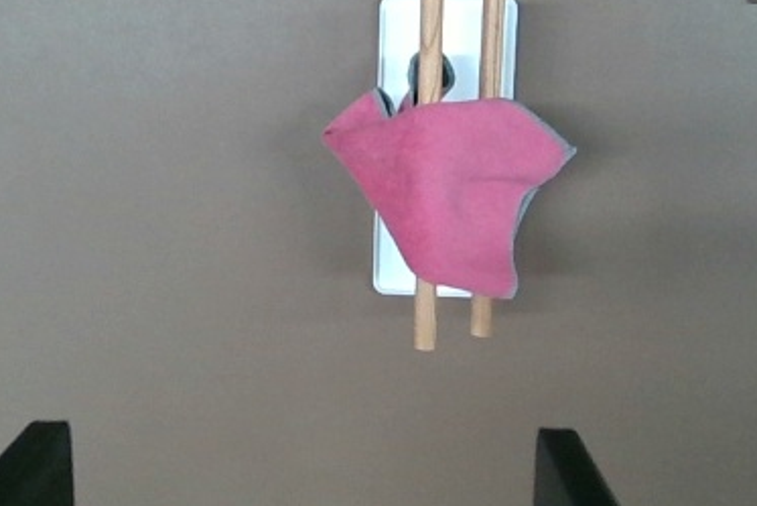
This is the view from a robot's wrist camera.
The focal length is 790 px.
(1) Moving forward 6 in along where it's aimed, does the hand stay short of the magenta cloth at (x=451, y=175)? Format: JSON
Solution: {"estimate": true}
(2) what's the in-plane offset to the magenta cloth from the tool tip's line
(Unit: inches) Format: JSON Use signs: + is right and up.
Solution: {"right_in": 2.8, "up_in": 1.2}
